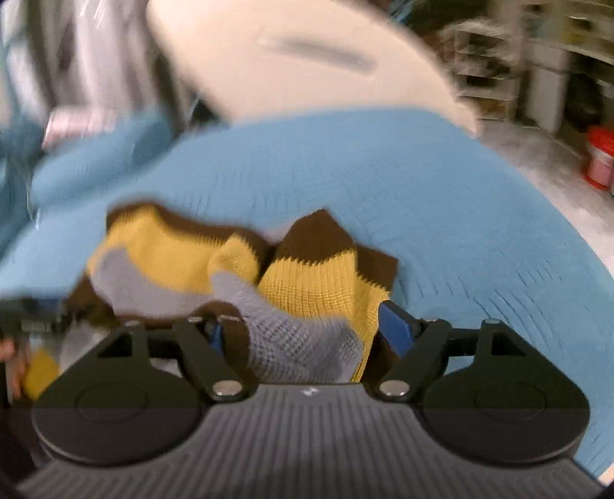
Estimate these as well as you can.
How far away does the spot at (x=212, y=369) sit from the point where this was shot?
Answer: about 6.3 centimeters
In this picture, how far from the camera is the spot at (x=70, y=284)?
Answer: about 28.5 centimeters
Estimate the camera's range to the spot at (x=348, y=219).
Answer: about 33.3 centimeters
